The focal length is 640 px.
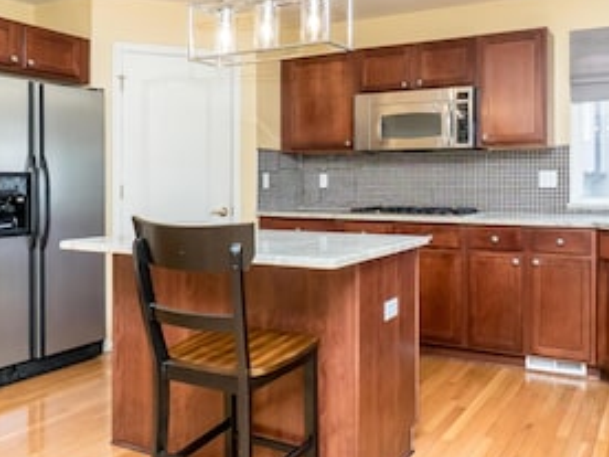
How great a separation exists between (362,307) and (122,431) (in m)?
1.24

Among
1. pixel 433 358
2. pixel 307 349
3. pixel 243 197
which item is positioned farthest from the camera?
pixel 243 197

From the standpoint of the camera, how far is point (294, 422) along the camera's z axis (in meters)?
2.37

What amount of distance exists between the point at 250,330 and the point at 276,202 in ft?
8.86

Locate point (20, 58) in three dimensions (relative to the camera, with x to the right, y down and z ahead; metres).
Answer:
(-1.63, -0.99, 3.74)

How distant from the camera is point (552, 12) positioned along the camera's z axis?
13.1 feet

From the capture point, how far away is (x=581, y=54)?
3.89 meters

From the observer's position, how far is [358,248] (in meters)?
2.18

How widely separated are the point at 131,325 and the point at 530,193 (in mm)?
2779

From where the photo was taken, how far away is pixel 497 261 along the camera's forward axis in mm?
3745

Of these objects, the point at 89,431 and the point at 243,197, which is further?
the point at 243,197

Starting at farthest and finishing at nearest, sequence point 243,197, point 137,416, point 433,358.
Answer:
point 243,197
point 433,358
point 137,416

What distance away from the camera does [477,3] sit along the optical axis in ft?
13.9

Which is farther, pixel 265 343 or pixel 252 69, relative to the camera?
pixel 252 69

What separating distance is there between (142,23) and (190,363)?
9.71 ft

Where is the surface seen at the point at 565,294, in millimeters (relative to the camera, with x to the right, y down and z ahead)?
(1471, 363, 3534)

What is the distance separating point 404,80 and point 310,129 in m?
0.82

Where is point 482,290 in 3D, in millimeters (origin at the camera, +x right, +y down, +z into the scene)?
(1069, 359, 3797)

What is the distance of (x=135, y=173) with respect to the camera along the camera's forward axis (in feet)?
14.0

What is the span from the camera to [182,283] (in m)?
2.51

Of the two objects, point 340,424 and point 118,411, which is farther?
point 118,411

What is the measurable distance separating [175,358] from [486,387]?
6.38 ft

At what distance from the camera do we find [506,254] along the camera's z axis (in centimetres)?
372
